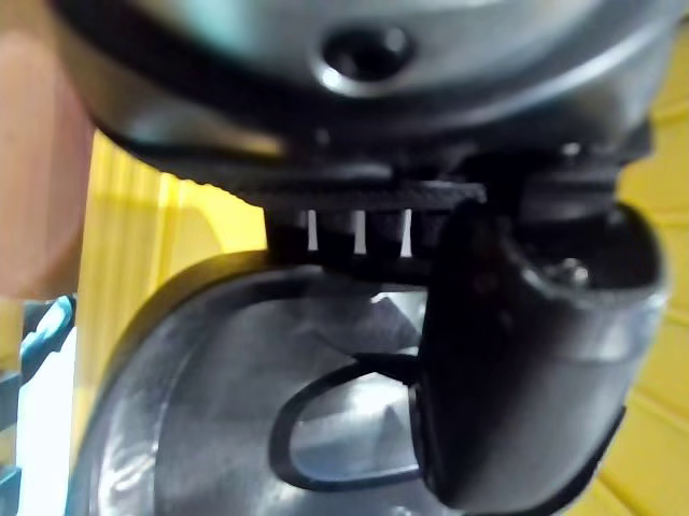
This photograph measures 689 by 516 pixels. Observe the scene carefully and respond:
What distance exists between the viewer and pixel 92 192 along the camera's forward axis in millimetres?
192

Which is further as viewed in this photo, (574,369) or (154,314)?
(154,314)

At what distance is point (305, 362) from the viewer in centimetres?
8.9

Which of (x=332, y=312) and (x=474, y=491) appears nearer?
(x=474, y=491)

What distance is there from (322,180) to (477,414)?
1.97 inches

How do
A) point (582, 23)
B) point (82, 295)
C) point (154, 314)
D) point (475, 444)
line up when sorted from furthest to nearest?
point (82, 295), point (154, 314), point (475, 444), point (582, 23)

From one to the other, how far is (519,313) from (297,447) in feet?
0.262

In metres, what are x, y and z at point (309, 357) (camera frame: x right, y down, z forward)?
(-0.014, 0.022, 0.088)

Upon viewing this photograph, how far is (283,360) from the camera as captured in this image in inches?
3.45

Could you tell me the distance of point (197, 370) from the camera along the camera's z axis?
85mm

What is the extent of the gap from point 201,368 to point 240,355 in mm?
10

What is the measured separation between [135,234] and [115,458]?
0.161 meters

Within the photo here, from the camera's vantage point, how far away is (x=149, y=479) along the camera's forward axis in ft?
0.271

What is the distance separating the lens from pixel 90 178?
19.0 centimetres

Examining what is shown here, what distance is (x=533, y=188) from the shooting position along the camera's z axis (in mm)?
48

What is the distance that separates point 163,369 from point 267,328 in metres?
0.027

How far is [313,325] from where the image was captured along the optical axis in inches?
3.38

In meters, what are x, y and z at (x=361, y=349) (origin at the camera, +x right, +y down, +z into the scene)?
(0.001, 0.021, 0.090)

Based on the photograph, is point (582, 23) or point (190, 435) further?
point (190, 435)

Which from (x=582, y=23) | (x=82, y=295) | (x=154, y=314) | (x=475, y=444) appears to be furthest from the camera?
(x=82, y=295)

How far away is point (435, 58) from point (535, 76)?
1.3cm

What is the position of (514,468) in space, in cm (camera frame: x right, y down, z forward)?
(2.8, 3.5, 5.8)

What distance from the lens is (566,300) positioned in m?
0.042
